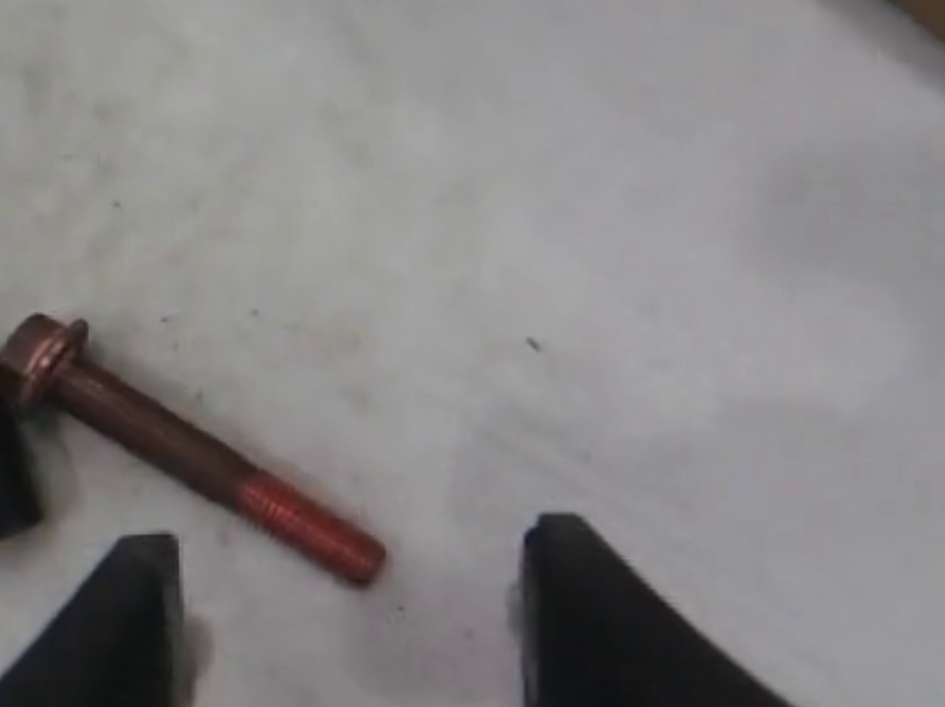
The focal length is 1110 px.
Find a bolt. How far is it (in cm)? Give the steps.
Pixel: (39, 363)
Edges: (8, 343), (339, 516)
Apparent size = sqrt((339 - 8)**2 + (516 - 343)**2) = 373 px
Real size ~ 6.5 cm
Depth = focal length * real size / apparent size = 1110 * 6.5 / 373 = 19.3 cm
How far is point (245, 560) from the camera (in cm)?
20.2
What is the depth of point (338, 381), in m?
0.206
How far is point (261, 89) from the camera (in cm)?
21.4
